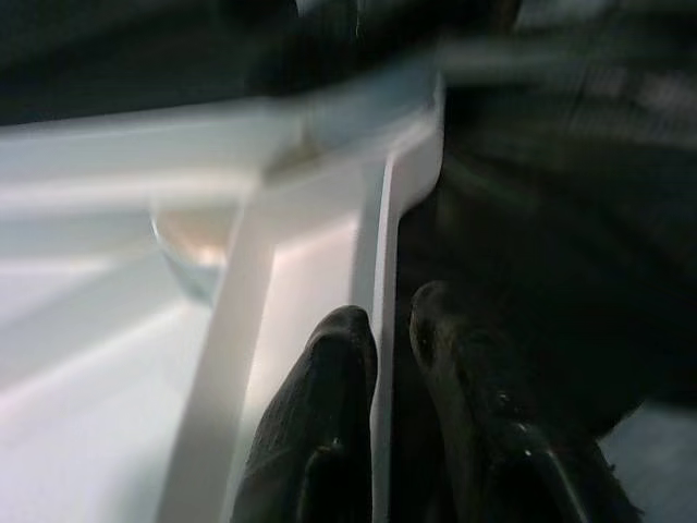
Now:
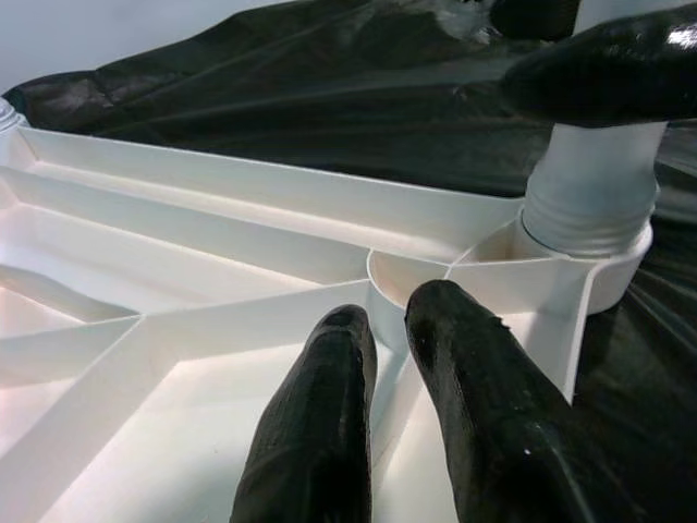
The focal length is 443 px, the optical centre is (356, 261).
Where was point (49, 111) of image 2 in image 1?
out of view
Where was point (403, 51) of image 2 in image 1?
out of view
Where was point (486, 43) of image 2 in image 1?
out of view
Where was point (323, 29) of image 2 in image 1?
out of view
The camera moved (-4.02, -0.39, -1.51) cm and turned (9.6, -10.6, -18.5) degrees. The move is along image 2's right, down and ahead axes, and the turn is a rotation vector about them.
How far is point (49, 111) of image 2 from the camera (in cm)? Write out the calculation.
In image 1: out of view, so can't triangulate
Estimated depth ≈ 43.2 cm
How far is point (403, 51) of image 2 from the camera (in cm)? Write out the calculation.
In image 1: out of view, so can't triangulate
Estimated depth ≈ 42.8 cm
